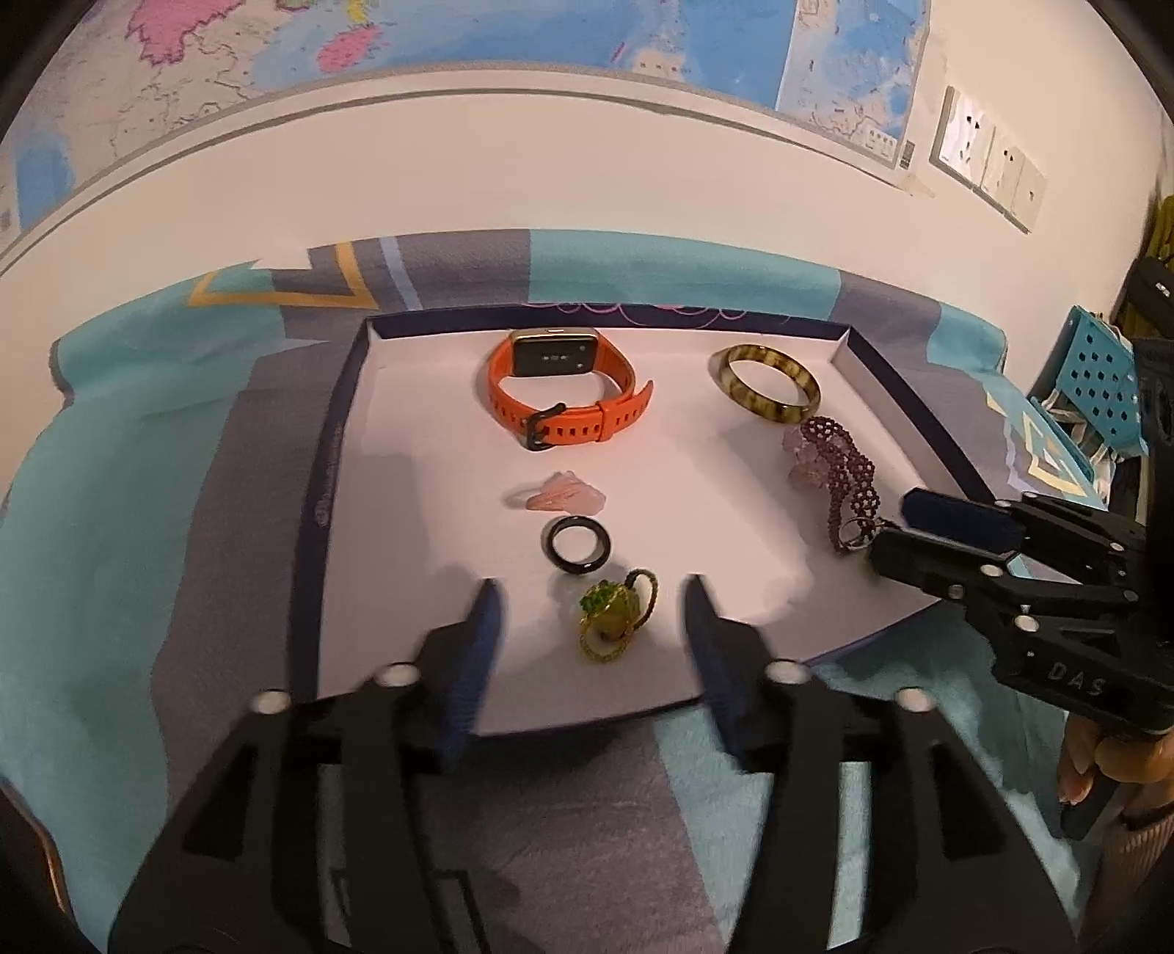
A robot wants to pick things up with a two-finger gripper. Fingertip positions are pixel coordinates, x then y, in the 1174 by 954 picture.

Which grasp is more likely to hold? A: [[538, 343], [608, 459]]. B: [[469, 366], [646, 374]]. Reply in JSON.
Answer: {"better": "B", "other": "blocked"}

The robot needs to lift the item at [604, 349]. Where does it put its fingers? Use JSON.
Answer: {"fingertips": [[471, 382], [666, 406]]}

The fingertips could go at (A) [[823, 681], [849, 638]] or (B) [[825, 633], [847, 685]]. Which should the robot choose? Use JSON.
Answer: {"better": "B", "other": "too_narrow"}

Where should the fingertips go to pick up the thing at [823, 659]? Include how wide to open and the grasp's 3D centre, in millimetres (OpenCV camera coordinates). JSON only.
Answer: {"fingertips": [[838, 623], [862, 684]], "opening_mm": 25, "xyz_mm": [91, 63, 130]}

